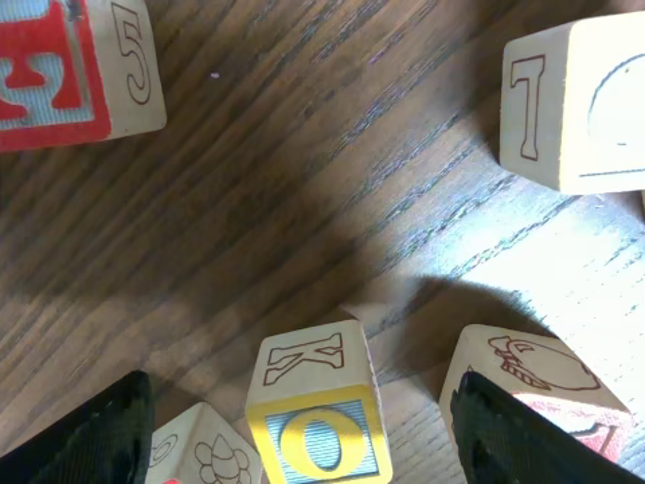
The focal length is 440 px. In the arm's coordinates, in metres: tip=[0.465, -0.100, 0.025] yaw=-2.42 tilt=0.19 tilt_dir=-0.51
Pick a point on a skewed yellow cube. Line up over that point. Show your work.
Skewed yellow cube: pixel (313, 402)
Going straight down, the gripper lands at: (295, 397)
Gap right in the image ≈ 0.004 m
Gap up in the image ≈ 0.002 m
Image right, in the arm's axes = (cos(yaw), sin(yaw)) = (cos(-2.42), sin(-2.42)) = (-0.751, -0.661)
Image up, in the arm's axes = (-sin(yaw), cos(yaw)) = (0.661, -0.751)
Move = gap right · image right + gap up · image up = 0.004 · (-0.751, -0.661) + 0.002 · (0.661, -0.751) = (-0.002, -0.004) m
Target = tip + move = (0.465, -0.100) + (-0.002, -0.004) = (0.463, -0.104) m
Length of the move = √((-0.002)² + (-0.004)²) = 0.004 m
Already lined up (within 0.02 m)? 0.004 < 0.02, so yes
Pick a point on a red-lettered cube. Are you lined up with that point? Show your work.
Red-lettered cube: pixel (47, 59)
Going straight down, the gripper lands at: (295, 397)
Gap right in the image ≈ -0.045 m
Gap up in the image ≈ 0.069 m
Image right, in the arm's axes = (cos(yaw), sin(yaw)) = (cos(-2.42), sin(-2.42)) = (-0.751, -0.661)
Image up, in the arm's axes = (-sin(yaw), cos(yaw)) = (0.661, -0.751)
Move = gap right · image right + gap up · image up = -0.045 · (-0.751, -0.661) + 0.069 · (0.661, -0.751) = (0.079, -0.022) m
Target = tip + move = (0.465, -0.100) + (0.079, -0.022) = (0.544, -0.122) m
Length of the move = √(0.079² + (-0.022)²) = 0.082 m
Lined up (within 0.02 m)? 0.082 ≥ 0.02, so no
